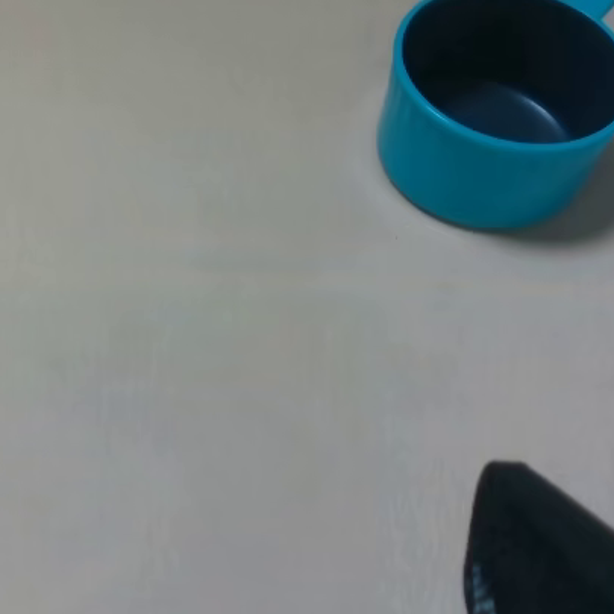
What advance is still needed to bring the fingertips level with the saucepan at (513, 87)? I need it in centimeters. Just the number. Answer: 39.9
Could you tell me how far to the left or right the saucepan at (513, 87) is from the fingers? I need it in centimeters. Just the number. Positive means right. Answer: 17.2
